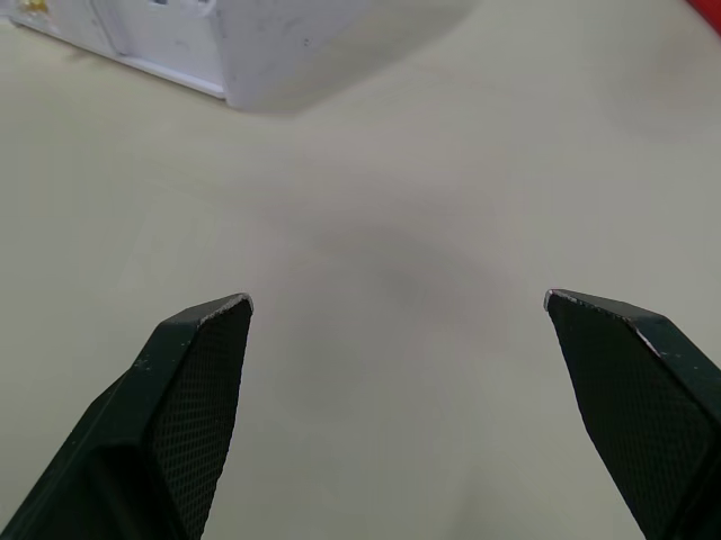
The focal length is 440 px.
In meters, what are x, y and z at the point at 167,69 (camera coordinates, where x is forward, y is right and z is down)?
(0.320, -0.138, -0.145)

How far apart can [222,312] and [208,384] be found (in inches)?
0.55

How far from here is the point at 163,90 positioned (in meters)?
0.322

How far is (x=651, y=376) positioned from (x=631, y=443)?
1.3cm

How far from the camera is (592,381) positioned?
84 mm

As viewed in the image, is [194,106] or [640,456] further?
[194,106]

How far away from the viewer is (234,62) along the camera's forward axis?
28.6cm

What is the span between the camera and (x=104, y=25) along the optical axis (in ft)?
1.040

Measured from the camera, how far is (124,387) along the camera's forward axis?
6.2 cm

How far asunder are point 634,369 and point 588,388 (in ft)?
0.054

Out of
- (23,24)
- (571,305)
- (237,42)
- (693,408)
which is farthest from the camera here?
(23,24)

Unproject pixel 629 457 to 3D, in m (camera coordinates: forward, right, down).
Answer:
(0.072, 0.044, 0.031)

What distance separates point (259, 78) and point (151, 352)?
0.922 ft

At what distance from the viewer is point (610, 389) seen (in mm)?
77

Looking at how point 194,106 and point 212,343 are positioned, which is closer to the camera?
point 212,343

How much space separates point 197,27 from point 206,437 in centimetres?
28.0

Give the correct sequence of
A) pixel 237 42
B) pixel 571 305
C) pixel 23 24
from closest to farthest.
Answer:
1. pixel 571 305
2. pixel 237 42
3. pixel 23 24

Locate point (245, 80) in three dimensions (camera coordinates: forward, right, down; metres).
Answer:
(0.297, -0.076, -0.126)

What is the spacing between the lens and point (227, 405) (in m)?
0.084

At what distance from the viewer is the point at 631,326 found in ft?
0.234

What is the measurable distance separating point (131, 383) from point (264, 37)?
11.45 inches

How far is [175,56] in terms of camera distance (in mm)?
307
